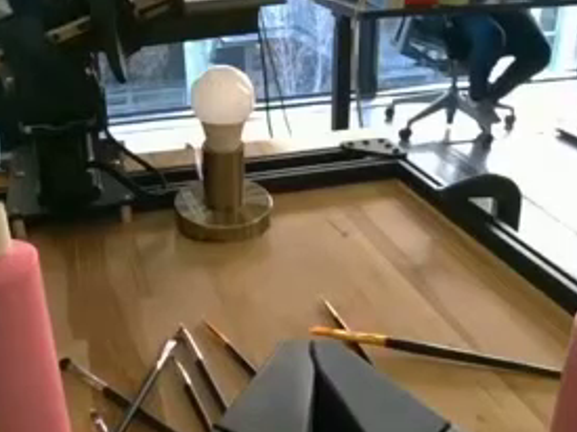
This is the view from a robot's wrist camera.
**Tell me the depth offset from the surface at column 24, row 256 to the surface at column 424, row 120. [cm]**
333.8 centimetres farther.

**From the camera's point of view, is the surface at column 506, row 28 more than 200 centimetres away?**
yes

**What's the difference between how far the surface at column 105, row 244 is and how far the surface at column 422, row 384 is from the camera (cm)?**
That's about 18.8 centimetres.

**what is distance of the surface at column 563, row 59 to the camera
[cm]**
407.5 centimetres from the camera.

